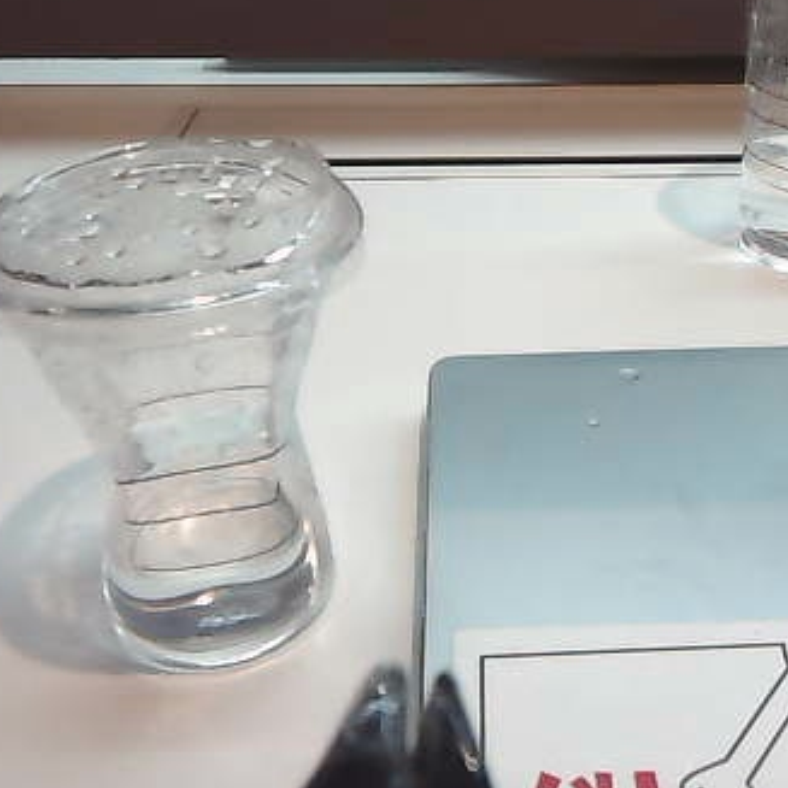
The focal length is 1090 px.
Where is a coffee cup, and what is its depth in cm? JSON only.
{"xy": [179, 391], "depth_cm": 24.5}
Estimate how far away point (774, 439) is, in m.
0.354
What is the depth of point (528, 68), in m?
0.722
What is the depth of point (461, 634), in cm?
28.1
